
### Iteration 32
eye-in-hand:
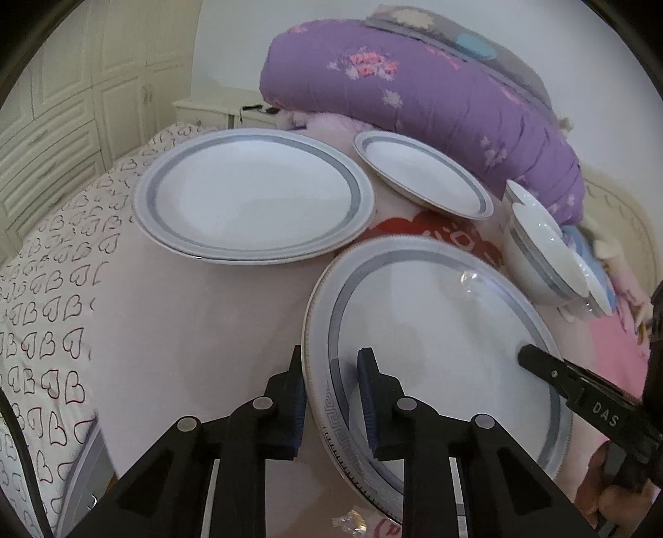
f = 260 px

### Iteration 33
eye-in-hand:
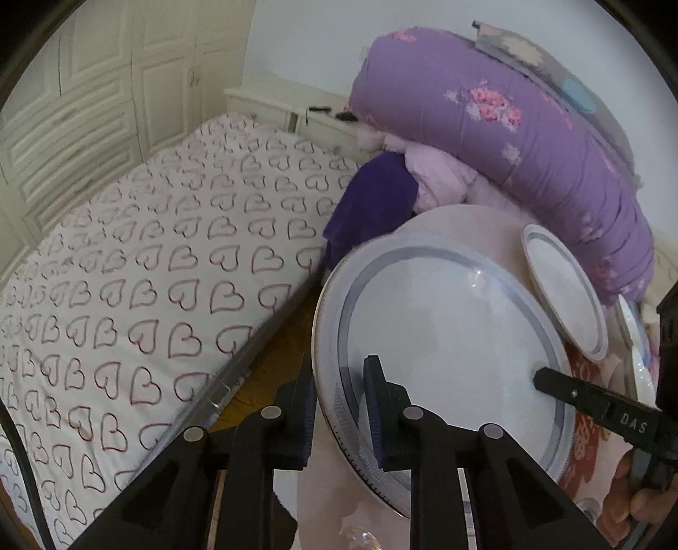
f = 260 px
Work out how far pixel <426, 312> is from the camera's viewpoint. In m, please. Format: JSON {"value_m": 0.174}
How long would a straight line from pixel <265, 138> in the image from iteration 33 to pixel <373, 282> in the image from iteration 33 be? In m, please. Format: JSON {"value_m": 0.900}
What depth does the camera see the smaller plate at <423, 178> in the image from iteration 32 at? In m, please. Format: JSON {"value_m": 0.316}
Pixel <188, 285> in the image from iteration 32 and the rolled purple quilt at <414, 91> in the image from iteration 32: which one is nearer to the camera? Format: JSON {"value": "pixel <188, 285> in the image from iteration 32"}
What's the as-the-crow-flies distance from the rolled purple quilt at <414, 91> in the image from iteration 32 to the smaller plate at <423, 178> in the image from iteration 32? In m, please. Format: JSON {"value_m": 0.206}
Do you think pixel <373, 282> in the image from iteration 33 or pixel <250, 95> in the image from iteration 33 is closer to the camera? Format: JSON {"value": "pixel <373, 282> in the image from iteration 33"}
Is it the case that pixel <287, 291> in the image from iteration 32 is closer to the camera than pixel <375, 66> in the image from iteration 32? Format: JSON {"value": true}
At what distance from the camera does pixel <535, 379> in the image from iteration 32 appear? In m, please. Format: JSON {"value_m": 0.153}
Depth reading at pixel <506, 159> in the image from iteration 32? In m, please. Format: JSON {"value_m": 0.382}
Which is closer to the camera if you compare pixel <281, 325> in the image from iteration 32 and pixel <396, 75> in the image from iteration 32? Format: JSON {"value": "pixel <281, 325> in the image from iteration 32"}
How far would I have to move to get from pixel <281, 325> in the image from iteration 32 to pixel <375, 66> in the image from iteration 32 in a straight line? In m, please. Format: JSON {"value_m": 0.472}
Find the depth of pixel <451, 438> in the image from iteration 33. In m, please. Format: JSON {"value_m": 0.068}
